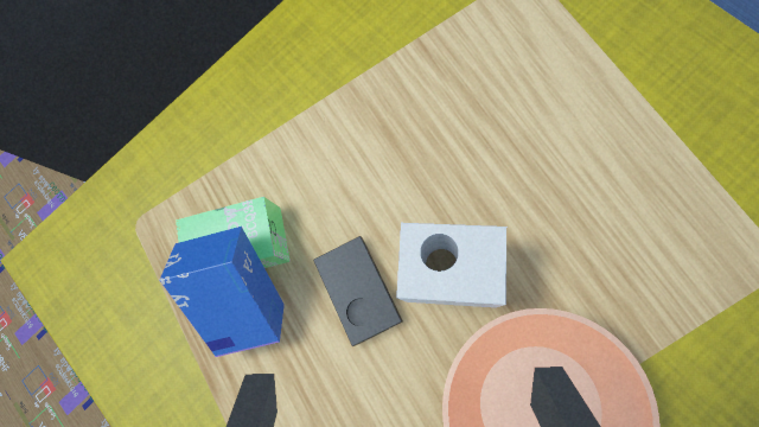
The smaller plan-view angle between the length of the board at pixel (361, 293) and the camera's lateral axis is 64 deg.
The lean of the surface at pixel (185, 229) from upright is 90 deg.
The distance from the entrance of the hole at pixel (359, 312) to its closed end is 0.005m.
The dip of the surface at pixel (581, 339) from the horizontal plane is 51 deg.
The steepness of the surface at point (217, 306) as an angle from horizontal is 49 deg.
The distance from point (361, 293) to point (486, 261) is 0.106m.
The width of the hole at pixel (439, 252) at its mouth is 0.024m.
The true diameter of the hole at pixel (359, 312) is 0.020m.
